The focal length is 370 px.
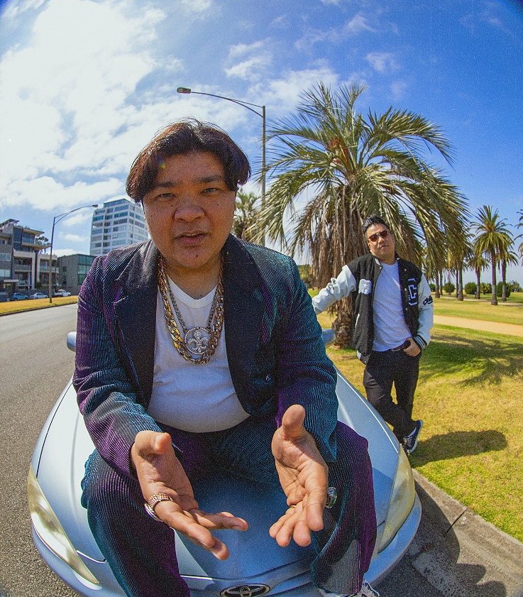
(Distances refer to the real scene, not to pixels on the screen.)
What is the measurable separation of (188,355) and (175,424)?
0.97 ft

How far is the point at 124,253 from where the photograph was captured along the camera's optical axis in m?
1.68

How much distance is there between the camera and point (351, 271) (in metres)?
3.40

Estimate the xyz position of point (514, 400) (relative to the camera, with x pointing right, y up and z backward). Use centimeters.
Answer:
(267, -107, -394)

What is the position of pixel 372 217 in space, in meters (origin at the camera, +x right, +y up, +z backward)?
(1.01, 0.74, -3.40)

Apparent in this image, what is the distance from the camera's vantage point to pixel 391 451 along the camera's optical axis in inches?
72.3

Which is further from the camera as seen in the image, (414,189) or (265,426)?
(414,189)

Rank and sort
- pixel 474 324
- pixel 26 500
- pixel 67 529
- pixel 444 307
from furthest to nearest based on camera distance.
pixel 444 307 → pixel 474 324 → pixel 26 500 → pixel 67 529

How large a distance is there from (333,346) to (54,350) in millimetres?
5947

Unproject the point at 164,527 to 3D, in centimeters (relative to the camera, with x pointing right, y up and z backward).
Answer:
(-32, -75, -123)

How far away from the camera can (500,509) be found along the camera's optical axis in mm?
2308

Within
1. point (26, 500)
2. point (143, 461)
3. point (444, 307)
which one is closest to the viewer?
point (143, 461)

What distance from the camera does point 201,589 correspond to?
49.9 inches

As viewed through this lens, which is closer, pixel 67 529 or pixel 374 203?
pixel 67 529

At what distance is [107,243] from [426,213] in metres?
76.9

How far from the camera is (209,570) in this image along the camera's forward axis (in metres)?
1.29

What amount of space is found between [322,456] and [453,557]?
134 centimetres

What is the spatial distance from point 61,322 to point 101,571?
14684 mm

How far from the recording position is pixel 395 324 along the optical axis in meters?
3.18

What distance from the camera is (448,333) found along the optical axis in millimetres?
8521

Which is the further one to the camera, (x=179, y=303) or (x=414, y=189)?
(x=414, y=189)

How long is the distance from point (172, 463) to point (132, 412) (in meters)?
0.23

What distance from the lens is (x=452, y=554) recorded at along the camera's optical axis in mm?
2006
